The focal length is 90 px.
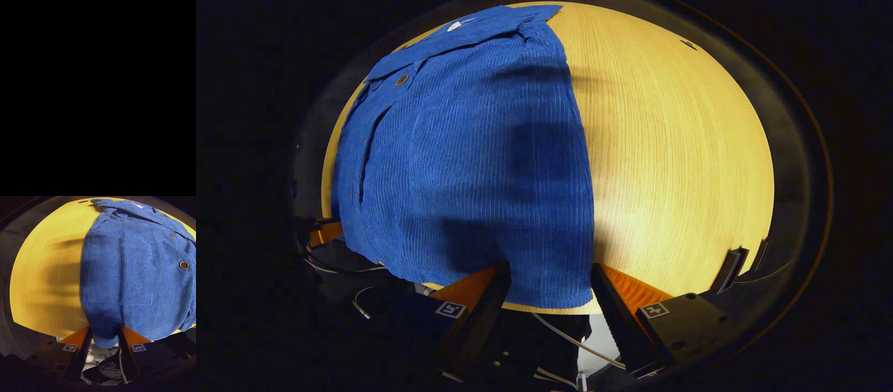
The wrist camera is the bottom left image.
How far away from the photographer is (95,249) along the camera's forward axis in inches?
5.02

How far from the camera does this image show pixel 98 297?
12.9cm

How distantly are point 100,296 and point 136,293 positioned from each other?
0.054m

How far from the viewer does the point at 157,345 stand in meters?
0.059

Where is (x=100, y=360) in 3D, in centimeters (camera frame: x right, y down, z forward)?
(0.8, 94.1, 79.1)

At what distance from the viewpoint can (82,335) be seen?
10.2 centimetres

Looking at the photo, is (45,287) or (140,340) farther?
(45,287)

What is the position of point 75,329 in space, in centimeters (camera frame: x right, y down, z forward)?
(-4.4, 7.4, 14.7)

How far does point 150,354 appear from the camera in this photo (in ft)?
0.158

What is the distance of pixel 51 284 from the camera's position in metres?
0.148

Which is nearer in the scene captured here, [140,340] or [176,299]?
[140,340]

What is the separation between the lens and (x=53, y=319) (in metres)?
0.152

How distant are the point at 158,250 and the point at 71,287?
17.6 cm

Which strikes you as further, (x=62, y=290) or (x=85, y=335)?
(x=62, y=290)

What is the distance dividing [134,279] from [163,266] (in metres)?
0.067

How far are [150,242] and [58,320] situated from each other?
0.808 ft

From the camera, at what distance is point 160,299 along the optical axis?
0.121 m

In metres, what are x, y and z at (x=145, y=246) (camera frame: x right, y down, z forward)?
(0.080, -0.096, 0.115)

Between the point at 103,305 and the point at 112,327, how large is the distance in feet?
0.143

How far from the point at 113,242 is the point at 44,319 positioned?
0.216m

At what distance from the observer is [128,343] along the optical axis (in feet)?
0.256
